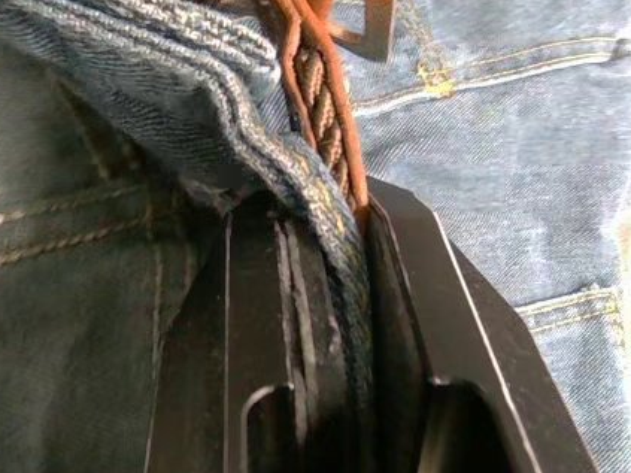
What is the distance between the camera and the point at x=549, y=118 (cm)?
About 22.2cm.

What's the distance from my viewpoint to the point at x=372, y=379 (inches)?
About 2.7in.

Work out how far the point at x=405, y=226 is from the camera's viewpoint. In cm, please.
About 7.1cm.

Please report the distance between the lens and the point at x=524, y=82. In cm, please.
About 21.8cm.

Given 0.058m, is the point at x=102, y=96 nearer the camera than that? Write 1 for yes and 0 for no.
0

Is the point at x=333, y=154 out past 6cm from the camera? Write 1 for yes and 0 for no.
1

